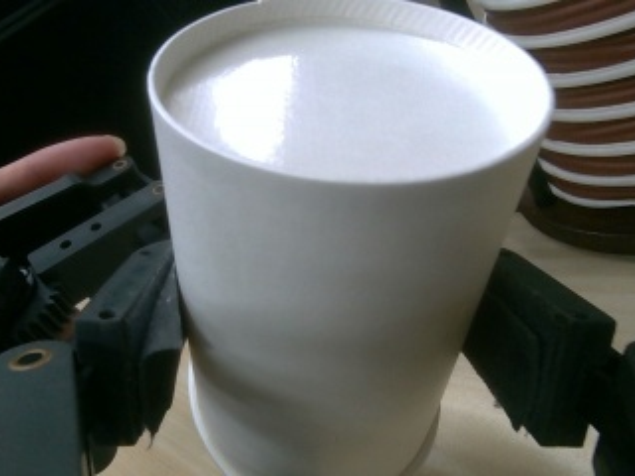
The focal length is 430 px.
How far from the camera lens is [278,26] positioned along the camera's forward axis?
7.1cm

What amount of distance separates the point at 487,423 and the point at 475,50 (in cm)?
13.1

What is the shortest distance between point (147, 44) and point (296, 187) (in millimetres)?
1536

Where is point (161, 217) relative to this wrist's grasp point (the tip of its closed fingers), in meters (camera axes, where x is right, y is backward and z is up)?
(-0.051, -0.028, 0.014)

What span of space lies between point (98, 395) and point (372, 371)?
41 millimetres

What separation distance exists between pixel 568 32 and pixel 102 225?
0.15 metres

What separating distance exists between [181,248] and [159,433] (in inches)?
8.59

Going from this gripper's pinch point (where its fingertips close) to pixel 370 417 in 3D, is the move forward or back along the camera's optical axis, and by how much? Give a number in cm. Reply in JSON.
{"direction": "back", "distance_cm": 3.9}

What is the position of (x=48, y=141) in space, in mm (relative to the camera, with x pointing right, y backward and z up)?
(-780, -1182, 280)

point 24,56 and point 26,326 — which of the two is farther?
point 24,56

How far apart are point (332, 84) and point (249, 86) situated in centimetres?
1.2

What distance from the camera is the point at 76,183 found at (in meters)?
0.14

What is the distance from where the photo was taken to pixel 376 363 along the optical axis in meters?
0.07

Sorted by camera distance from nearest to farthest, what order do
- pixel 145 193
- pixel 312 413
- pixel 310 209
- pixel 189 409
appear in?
1. pixel 310 209
2. pixel 312 413
3. pixel 145 193
4. pixel 189 409

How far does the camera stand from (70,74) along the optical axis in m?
1.21

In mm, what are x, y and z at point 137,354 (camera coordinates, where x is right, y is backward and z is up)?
(-27, -63, -17)

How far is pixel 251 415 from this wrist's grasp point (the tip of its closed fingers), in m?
0.05

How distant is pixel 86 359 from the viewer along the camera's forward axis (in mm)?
60

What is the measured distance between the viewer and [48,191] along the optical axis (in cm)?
13.8

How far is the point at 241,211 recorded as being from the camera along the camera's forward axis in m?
0.05

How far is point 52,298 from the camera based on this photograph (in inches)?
4.85

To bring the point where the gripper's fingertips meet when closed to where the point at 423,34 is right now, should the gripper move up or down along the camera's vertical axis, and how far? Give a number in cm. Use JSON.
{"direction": "up", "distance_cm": 4.0}

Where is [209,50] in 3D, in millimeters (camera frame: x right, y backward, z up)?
(-17, -65, 29)

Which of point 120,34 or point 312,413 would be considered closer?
point 312,413

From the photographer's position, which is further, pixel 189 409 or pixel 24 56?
pixel 24 56

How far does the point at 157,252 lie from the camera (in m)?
0.08

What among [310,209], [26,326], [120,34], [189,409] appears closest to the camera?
[310,209]
